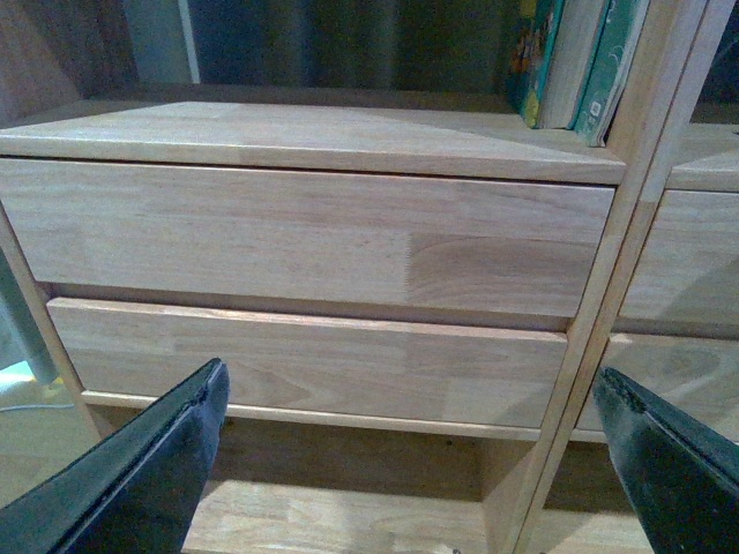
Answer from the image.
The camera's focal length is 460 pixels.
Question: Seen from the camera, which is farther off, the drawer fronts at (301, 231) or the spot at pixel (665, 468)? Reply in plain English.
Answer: The drawer fronts at (301, 231) is farther.

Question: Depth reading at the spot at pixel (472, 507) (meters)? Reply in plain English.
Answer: Somewhere near 0.838 meters.

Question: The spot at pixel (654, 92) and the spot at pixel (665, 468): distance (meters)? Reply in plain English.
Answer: roughly 0.348 meters

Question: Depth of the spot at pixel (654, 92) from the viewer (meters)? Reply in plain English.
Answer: Around 0.337 meters.

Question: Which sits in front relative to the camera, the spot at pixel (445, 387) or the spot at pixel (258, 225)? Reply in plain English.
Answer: The spot at pixel (258, 225), by the look of it.

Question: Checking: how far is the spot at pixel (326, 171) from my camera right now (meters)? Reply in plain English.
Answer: That's 0.396 meters.

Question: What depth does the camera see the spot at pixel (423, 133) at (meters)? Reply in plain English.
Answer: That's 0.434 meters.

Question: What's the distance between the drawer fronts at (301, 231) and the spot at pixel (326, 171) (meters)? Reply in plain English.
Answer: Approximately 0.061 meters.

